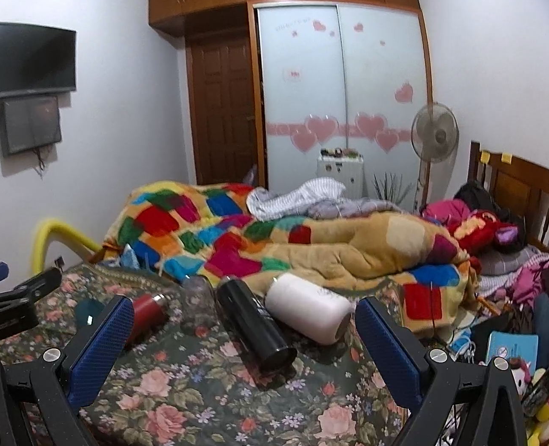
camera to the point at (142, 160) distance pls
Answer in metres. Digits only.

2.13

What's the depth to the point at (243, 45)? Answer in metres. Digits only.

2.44

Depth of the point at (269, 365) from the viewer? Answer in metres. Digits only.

0.34

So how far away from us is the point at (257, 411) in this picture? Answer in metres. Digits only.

0.30

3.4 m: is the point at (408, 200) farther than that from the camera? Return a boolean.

False

